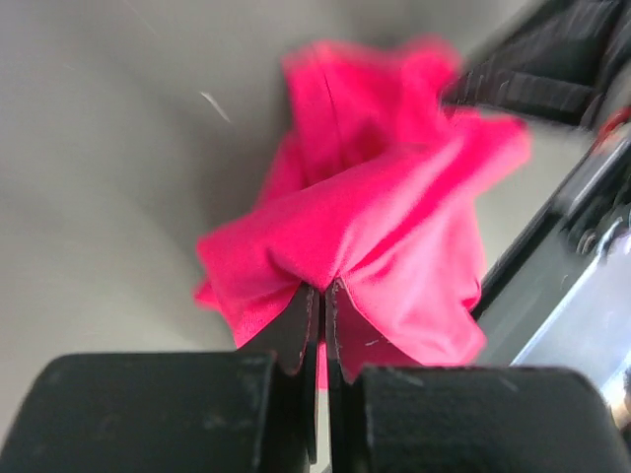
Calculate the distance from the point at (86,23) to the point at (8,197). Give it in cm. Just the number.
8

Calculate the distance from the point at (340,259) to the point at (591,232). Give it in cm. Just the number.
42

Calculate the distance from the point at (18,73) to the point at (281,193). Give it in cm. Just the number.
13

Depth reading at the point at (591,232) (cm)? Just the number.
43

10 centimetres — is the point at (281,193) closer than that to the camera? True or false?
False

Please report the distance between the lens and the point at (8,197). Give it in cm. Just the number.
17

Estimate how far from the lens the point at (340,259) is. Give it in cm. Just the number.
14

